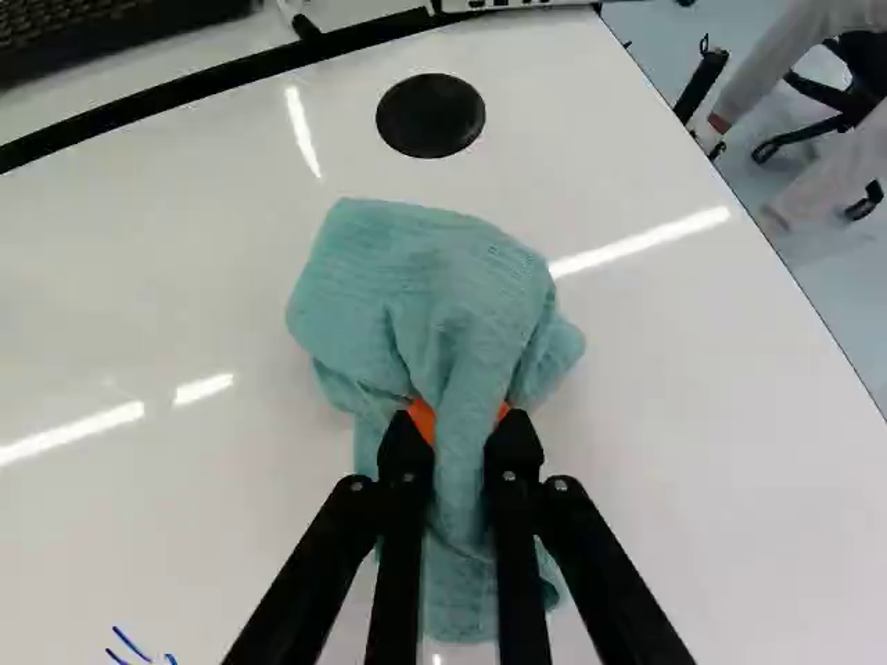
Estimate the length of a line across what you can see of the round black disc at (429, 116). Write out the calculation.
Real size ≈ 9.1 cm
Edge pixels: (376, 116), (485, 116)
Size in pixels = 485 - 376 = 109 px
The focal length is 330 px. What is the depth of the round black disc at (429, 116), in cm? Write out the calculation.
Depth = focal length × real size / size in pixels = 330 × 9.1 / 109 = 27.6 cm
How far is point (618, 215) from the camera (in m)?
0.25
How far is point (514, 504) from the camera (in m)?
0.12
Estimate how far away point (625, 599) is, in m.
0.09
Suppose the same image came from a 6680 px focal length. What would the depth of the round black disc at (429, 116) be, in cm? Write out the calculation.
Depth = focal length × real size / size in pixels = 6680 × 9.1 / 109 = 557.7 cm
